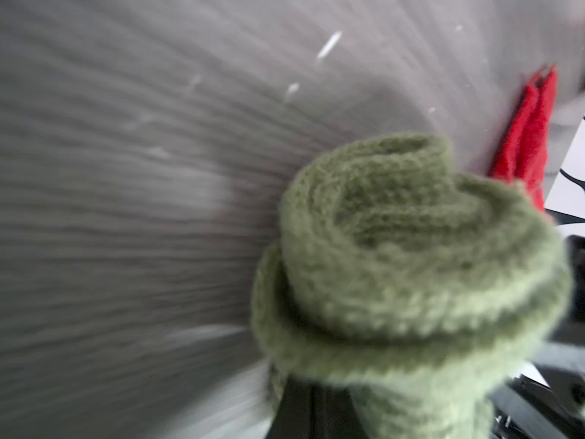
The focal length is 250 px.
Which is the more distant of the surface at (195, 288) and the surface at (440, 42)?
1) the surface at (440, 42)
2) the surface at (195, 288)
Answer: 1
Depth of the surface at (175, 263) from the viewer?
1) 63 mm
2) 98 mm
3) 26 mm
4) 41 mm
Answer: 1
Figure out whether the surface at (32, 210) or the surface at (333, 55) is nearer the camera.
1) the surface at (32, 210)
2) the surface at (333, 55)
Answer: 1
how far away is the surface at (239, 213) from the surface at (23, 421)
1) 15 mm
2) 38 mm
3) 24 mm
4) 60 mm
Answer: 4
